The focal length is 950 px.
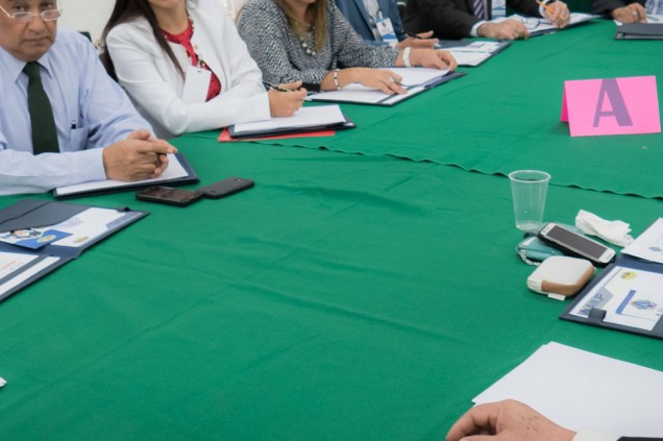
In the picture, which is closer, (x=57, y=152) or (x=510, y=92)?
(x=57, y=152)

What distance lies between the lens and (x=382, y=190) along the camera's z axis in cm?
228

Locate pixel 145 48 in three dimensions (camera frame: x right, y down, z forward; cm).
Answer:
(-61, -57, 309)

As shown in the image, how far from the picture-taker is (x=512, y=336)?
5.10 feet

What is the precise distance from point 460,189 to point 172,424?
1.13 metres

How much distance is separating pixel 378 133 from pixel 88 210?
3.22 ft

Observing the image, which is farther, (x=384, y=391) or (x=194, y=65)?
(x=194, y=65)

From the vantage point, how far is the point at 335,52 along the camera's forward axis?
377cm

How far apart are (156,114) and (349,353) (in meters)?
1.70

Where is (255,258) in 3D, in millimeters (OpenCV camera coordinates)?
(-151, 74, 1894)

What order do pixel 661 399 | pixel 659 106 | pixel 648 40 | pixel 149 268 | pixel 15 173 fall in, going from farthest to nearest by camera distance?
pixel 648 40, pixel 659 106, pixel 15 173, pixel 149 268, pixel 661 399

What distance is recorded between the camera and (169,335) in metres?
1.59

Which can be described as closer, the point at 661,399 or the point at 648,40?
the point at 661,399

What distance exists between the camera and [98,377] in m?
1.47

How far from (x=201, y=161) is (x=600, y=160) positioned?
107 cm

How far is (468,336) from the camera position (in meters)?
1.56

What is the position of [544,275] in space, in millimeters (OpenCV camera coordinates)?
(376, 96, 1693)

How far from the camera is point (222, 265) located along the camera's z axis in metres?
1.86

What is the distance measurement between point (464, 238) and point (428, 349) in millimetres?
487

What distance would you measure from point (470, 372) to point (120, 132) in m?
1.66

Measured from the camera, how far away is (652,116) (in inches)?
108

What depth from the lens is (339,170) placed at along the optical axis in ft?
8.05

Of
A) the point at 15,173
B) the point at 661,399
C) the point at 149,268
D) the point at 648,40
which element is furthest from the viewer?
the point at 648,40
